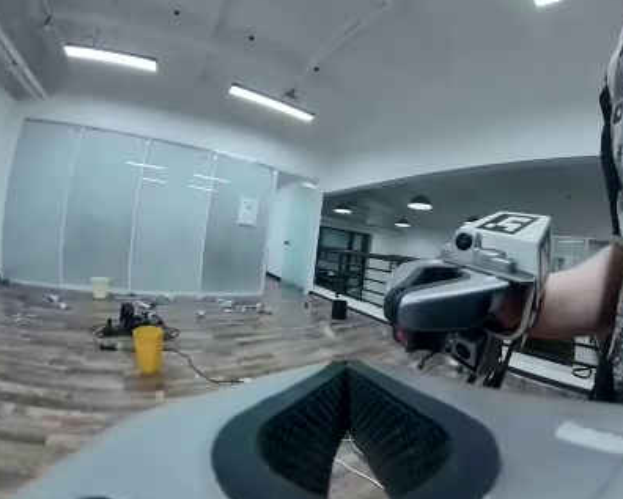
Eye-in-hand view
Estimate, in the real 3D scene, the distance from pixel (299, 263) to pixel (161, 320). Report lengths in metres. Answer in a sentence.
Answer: In the real scene, pixel (299, 263) and pixel (161, 320) are separated by 3.15 metres, point to point.
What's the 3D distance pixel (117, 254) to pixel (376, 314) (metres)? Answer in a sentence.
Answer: Pixel (376, 314) lies at a distance from pixel (117, 254) of about 4.06 metres.
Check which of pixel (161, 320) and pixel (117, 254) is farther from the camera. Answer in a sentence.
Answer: Measured from the camera, the farther of pixel (161, 320) and pixel (117, 254) is pixel (117, 254).
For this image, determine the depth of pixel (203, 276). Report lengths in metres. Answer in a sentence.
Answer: The camera is separated from pixel (203, 276) by 3.84 metres.
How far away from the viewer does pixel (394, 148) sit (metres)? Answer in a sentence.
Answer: From the lens, pixel (394, 148) is about 3.41 metres away.
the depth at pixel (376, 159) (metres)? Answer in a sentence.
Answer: Pixel (376, 159) appears at a camera distance of 3.74 metres.
